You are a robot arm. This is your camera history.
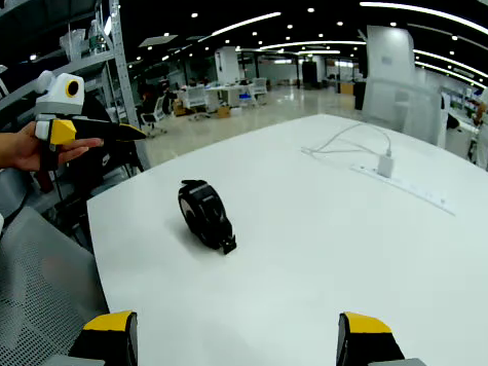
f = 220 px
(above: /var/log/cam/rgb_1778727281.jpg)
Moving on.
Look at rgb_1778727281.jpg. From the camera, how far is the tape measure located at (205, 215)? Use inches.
approx. 11.3 inches
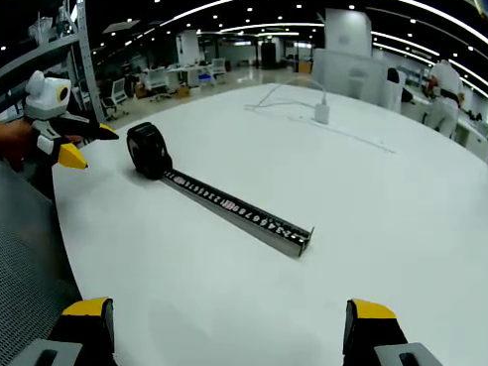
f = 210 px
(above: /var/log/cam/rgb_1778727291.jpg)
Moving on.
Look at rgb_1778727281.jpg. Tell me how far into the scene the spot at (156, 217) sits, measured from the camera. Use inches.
approx. 15.2 inches
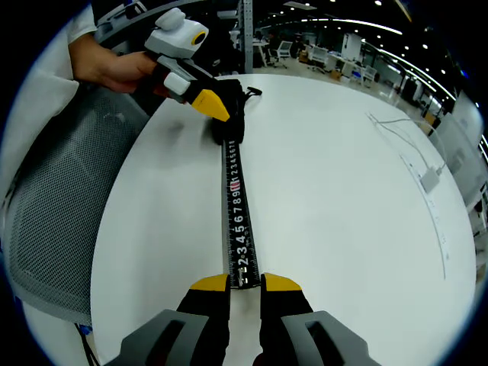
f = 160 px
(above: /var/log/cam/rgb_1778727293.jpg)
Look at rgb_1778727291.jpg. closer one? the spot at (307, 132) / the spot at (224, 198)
the spot at (224, 198)
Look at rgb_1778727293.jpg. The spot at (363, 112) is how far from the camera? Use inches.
approx. 12.7 inches
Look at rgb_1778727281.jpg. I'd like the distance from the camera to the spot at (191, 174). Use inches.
approx. 20.8 inches
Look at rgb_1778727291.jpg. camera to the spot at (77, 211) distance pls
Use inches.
approx. 9.7 inches
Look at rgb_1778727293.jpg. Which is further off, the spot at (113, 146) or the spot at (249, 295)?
the spot at (113, 146)
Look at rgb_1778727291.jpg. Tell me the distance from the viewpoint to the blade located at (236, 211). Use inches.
approx. 9.4 inches
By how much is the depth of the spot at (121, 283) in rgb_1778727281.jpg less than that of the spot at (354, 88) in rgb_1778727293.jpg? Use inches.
79.9 inches
